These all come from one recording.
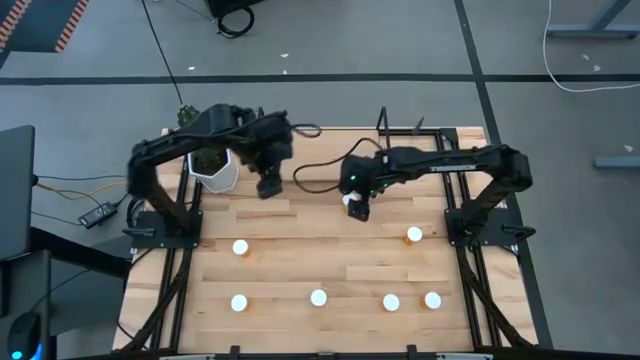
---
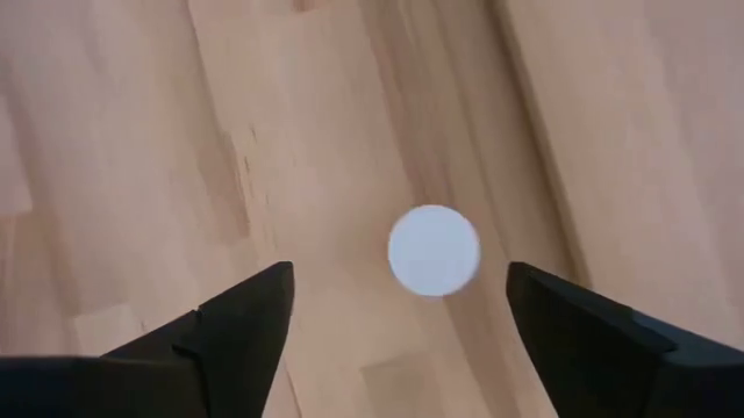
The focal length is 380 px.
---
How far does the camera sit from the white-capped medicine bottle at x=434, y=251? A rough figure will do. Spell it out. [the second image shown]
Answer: eighteen centimetres
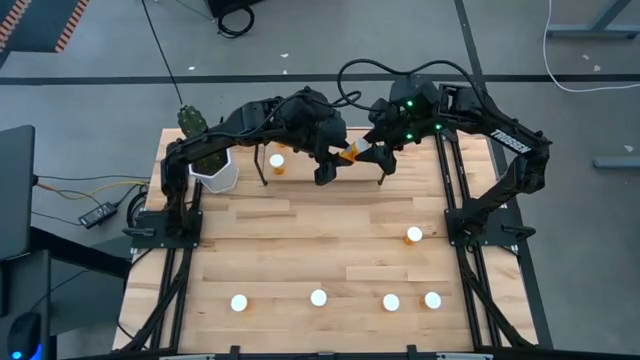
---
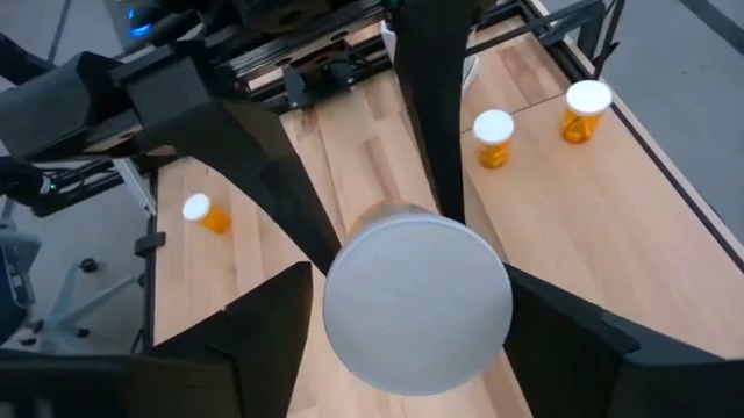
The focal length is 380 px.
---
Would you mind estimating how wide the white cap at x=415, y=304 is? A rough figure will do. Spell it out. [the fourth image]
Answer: five centimetres
